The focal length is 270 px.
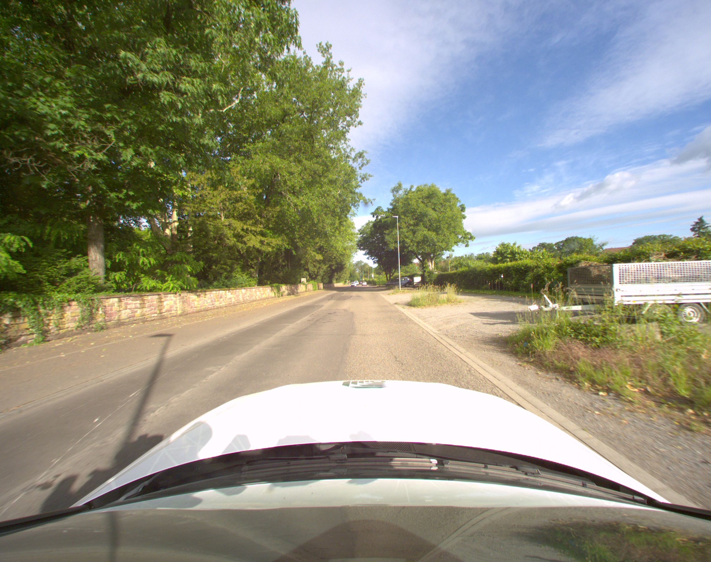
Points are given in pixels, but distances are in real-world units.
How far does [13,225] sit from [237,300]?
11.6m

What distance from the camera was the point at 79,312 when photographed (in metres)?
8.38

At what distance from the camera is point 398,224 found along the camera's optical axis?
3162cm

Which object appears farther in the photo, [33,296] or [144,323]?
[144,323]

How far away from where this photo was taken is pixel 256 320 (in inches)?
415

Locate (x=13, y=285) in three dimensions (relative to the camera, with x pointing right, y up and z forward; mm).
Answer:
(-10579, -177, 8109)

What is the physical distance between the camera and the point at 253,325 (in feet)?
30.5

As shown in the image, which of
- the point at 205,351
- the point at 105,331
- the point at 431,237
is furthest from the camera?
the point at 431,237

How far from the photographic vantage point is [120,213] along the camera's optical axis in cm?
1189

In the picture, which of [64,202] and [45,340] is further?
[64,202]

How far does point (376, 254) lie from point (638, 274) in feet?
174

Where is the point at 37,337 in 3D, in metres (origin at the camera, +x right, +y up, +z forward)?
(-8.88, -1.57, 7.32)

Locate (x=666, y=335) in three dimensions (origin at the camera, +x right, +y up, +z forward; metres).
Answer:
(4.50, -0.81, 3.91)

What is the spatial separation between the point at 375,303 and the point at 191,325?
34.5 feet

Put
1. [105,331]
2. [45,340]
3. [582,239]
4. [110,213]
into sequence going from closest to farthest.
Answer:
[45,340], [105,331], [110,213], [582,239]

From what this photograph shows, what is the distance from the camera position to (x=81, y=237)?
9.92 m

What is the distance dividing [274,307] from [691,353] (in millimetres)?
15612

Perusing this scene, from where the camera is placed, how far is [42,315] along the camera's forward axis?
738cm

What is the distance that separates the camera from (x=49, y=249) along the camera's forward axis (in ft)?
30.4

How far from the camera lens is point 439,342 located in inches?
252

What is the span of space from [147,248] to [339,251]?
44.1 metres

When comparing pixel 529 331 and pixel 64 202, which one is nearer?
pixel 529 331

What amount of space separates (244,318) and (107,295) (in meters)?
4.56
